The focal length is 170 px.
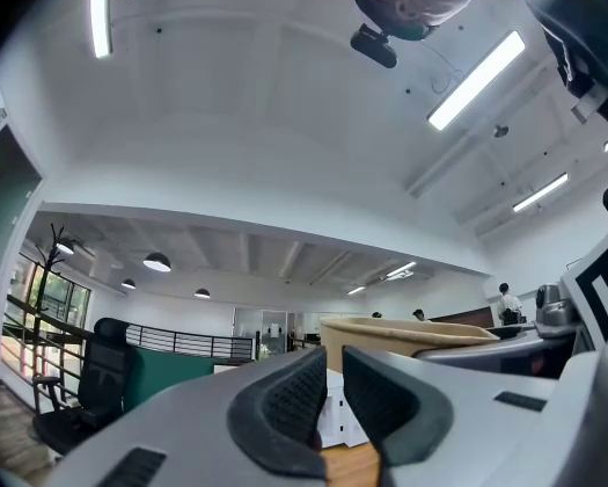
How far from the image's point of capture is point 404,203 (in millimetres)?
2427

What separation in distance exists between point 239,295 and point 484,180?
731.6 cm

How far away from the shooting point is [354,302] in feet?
19.649

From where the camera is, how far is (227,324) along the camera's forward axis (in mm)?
5622

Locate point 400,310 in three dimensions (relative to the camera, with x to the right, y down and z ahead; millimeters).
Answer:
(3256, 2260, 5111)

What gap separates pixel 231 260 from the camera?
18.283 feet

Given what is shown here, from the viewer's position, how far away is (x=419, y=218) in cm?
239.4

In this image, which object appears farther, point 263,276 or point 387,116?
point 263,276

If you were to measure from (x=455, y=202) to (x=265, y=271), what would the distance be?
19.501 ft

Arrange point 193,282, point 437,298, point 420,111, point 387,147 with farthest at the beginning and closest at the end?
1. point 193,282
2. point 437,298
3. point 387,147
4. point 420,111

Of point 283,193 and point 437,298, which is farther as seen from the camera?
point 437,298

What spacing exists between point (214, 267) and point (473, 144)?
7310 mm

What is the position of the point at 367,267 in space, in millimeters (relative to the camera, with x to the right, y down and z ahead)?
(2067, 760, 5389)

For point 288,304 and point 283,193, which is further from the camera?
point 288,304

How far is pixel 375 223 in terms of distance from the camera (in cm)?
202.3

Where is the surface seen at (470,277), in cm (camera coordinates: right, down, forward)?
(431.9, 79.9, 327.5)

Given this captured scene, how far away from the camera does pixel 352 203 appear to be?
6.759ft

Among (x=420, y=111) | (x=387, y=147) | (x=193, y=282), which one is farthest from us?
(x=193, y=282)

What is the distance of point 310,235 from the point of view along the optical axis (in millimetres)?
1728

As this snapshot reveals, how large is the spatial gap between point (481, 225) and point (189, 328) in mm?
9173

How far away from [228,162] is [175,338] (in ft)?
20.830

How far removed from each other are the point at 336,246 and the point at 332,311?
475.5 centimetres

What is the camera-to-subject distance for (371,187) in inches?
91.69
